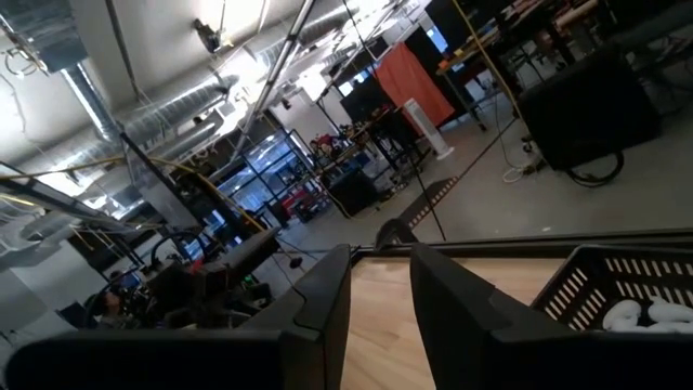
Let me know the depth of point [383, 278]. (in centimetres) 67.0 cm.
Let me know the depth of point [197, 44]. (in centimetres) 399.6 cm.
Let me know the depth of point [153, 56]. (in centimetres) 365.8 cm.
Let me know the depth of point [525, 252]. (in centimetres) 44.6 cm.
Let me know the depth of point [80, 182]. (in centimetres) 407.2 cm.
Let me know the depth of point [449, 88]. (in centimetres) 397.7 cm.
